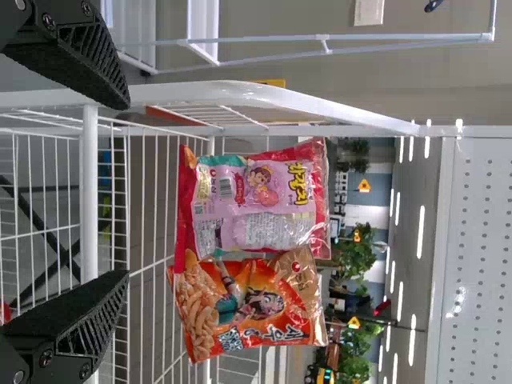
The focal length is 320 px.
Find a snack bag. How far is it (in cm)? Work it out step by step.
Location: (250, 303)
Edges: (178, 307), (319, 289)
Size in the image = sqrt((319 - 178)^2 + (307 - 289)^2) = 142 px
Real size ≈ 20.2 cm
Depth = focal length * real size / size in the image = 320 * 20.2 / 142 = 45.5 cm
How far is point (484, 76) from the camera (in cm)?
124.2
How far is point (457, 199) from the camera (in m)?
0.414
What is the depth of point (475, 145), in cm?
40.4
